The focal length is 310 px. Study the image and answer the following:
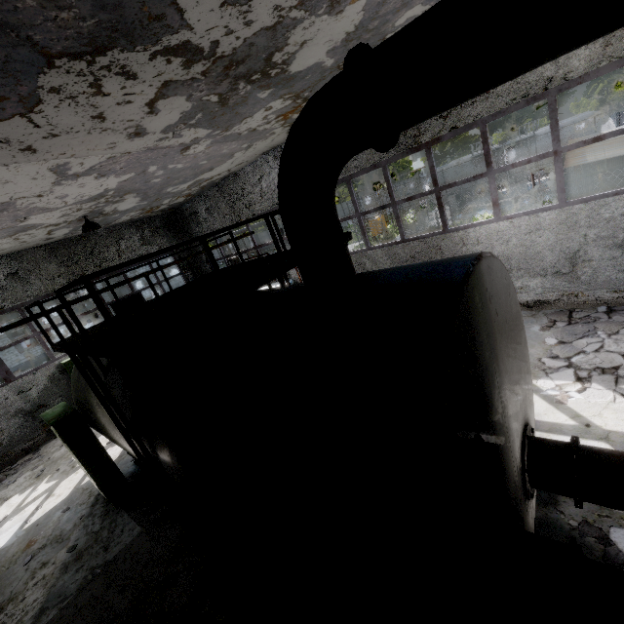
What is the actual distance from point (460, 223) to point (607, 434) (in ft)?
63.4

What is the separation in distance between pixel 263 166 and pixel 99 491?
11.1 m

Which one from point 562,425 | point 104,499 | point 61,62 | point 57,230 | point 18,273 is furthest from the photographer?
point 18,273

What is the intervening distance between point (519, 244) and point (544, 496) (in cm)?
611

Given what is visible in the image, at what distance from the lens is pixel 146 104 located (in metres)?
4.90

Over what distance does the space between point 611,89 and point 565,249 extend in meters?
36.7

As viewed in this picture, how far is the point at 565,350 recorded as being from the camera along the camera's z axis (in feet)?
21.9

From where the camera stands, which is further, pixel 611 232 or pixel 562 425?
pixel 611 232

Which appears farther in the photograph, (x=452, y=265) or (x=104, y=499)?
(x=104, y=499)

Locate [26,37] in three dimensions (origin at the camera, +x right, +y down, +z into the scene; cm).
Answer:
(-266, -256, 291)

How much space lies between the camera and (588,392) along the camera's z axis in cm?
552

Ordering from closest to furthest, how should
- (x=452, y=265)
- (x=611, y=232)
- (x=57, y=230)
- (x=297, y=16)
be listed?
(x=452, y=265)
(x=297, y=16)
(x=611, y=232)
(x=57, y=230)

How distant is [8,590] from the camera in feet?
19.7

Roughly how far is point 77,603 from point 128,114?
8.11m

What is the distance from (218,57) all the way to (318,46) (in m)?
1.78

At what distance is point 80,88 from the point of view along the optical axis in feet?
12.8

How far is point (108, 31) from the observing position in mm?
3205

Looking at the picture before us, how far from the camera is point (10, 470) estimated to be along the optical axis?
10.8 meters

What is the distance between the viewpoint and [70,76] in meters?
3.64

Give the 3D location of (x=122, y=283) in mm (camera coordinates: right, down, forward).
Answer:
(-5409, -820, 8898)

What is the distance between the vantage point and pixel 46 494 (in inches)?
340

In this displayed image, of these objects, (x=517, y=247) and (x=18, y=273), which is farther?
(x=18, y=273)

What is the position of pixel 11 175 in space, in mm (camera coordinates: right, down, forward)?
(-5348, -2418, 5547)
